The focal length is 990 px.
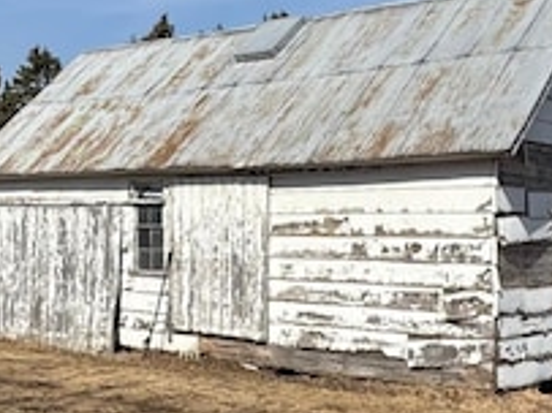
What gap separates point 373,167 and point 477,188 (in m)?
1.59

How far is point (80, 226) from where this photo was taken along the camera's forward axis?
1822cm

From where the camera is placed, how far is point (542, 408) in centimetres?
1352

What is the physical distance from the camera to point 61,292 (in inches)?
724

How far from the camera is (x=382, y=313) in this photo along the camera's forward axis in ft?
48.1

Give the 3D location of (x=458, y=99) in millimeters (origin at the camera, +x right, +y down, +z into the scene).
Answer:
(2626, -1580, 15084)

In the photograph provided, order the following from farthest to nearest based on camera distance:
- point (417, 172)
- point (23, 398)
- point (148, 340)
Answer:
point (148, 340) → point (417, 172) → point (23, 398)

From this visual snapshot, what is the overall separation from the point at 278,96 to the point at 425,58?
2.62m

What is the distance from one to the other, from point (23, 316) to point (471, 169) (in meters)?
9.44

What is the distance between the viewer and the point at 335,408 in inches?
506

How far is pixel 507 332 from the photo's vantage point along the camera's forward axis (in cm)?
1401

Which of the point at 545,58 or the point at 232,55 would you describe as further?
the point at 232,55

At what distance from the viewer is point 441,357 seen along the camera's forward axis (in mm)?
14086

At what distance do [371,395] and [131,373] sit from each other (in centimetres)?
370

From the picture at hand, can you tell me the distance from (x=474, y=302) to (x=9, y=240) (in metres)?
9.65

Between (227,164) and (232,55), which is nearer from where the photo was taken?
(227,164)

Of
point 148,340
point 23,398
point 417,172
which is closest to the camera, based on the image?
point 23,398

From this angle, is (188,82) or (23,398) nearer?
(23,398)

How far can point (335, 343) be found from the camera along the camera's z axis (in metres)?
15.1

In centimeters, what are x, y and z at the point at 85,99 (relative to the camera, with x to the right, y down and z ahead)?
(-413, -232, 2114)

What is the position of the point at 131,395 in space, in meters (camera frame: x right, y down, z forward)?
(-1.93, 2.52, 13.09)

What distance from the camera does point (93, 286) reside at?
706 inches

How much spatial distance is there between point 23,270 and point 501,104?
31.8 feet
